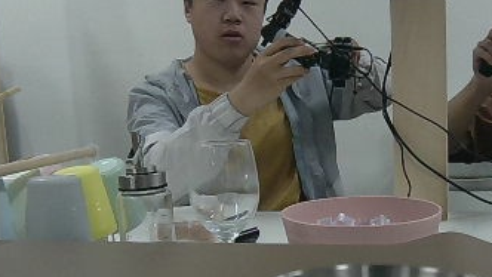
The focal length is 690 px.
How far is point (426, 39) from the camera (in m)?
1.18
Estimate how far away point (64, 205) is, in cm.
75.6
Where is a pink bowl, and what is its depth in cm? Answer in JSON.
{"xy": [369, 208], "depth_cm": 92.5}
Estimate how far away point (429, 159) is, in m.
1.21
